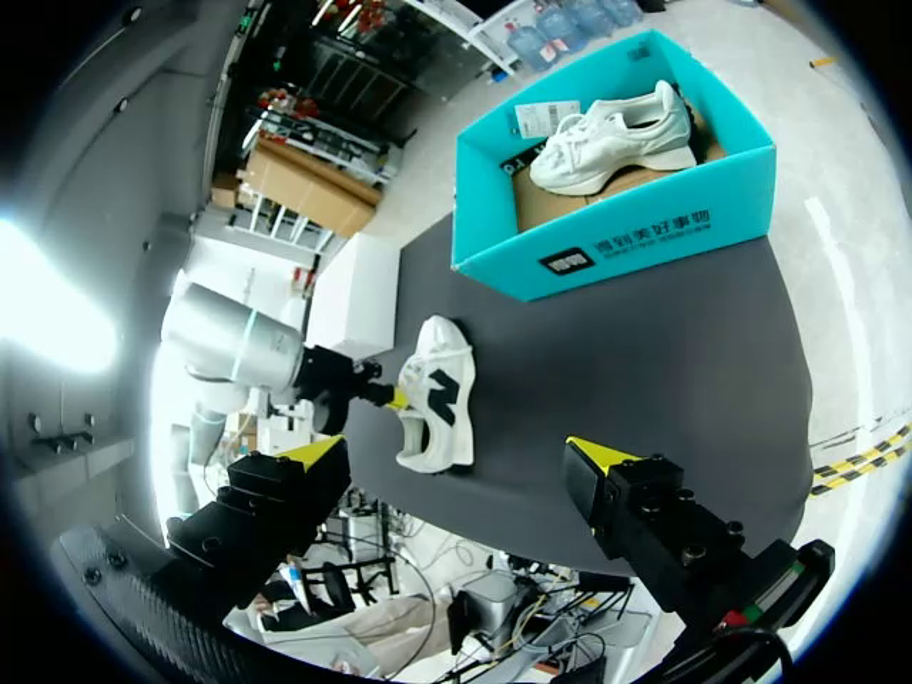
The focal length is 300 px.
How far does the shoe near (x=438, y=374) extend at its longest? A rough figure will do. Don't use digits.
two hundred seventy-five millimetres

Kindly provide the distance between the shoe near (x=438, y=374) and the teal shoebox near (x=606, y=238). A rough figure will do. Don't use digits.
three hundred thirty-seven millimetres

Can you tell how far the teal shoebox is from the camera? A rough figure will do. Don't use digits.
two hundred eighty-four millimetres

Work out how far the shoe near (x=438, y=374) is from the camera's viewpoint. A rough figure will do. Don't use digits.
five hundred five millimetres

